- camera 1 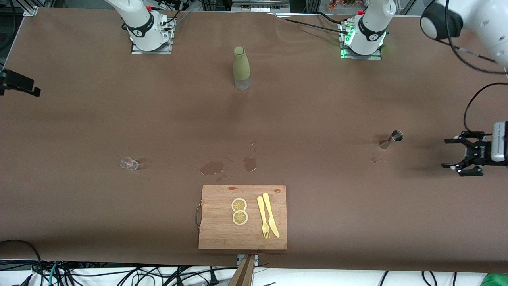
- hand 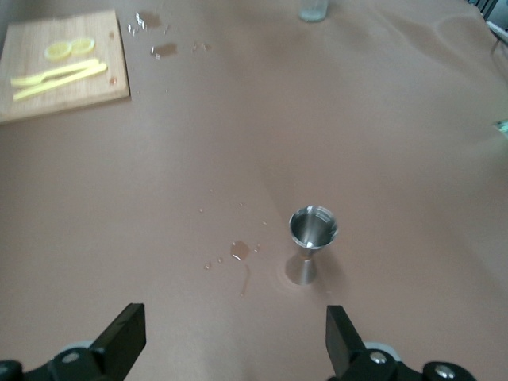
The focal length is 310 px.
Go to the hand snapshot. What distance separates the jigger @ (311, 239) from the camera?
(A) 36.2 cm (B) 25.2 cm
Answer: A
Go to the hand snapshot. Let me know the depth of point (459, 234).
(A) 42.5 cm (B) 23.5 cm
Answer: A
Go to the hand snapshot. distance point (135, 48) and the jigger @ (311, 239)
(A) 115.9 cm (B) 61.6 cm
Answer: B
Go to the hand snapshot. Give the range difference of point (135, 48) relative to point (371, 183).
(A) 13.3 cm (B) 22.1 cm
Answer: B
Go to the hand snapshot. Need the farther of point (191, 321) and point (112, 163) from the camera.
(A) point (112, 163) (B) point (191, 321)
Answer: A
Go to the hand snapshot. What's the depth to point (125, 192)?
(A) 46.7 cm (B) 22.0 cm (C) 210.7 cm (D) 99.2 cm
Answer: A
